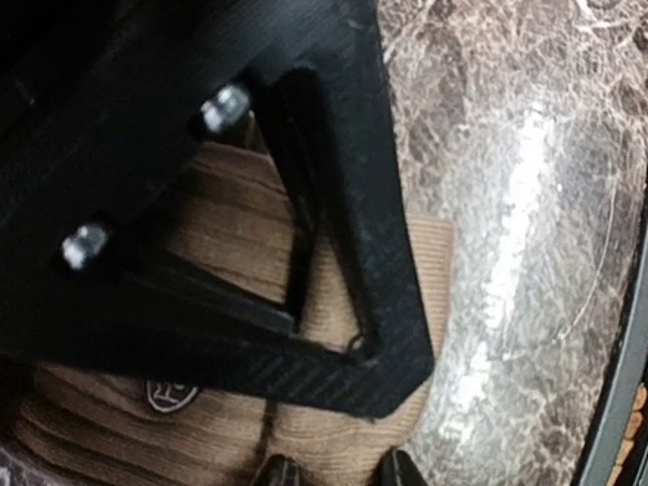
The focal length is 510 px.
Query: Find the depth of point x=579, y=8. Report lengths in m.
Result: 0.121 m
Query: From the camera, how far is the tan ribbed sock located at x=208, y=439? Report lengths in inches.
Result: 4.0 in
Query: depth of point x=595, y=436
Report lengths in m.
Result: 0.107 m
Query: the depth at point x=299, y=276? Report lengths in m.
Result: 0.104 m
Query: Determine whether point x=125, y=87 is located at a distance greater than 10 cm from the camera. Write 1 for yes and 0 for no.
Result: 0
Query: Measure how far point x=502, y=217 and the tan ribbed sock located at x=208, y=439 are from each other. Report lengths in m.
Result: 0.084 m
